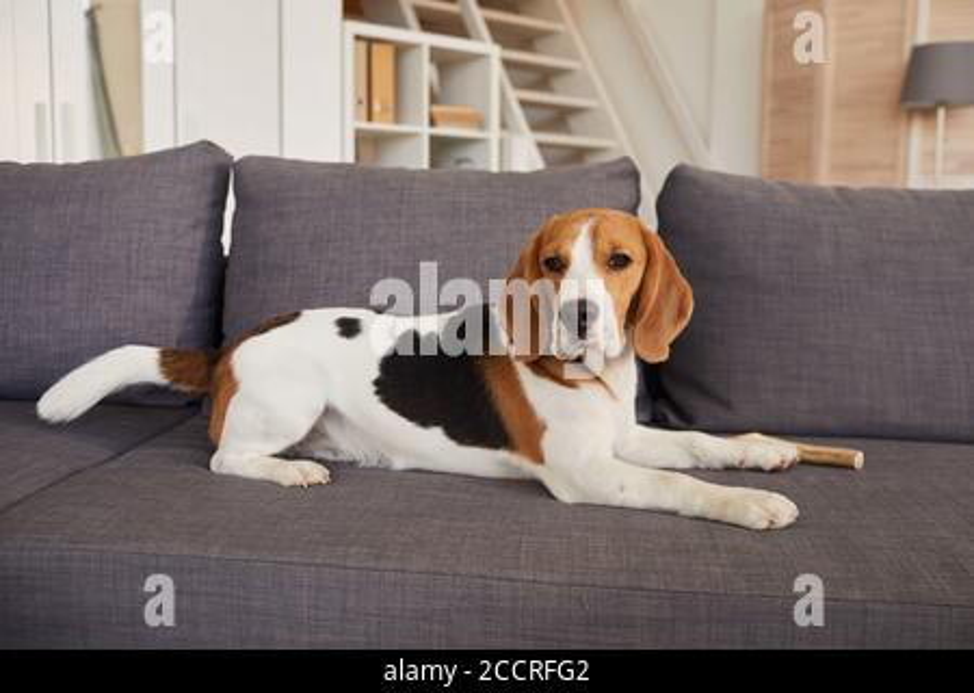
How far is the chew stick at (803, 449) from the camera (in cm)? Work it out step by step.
Endpoints: (735, 437), (864, 458)
Physical span ~ 23.6 cm
Span in the image = sqrt((864 - 735)**2 + (458 - 437)**2) = 131 px
Focal length ~ 930 px
Distance from the camera = focal length * physical span / span in the image = 930 * 23.6 / 131 = 167.5 cm
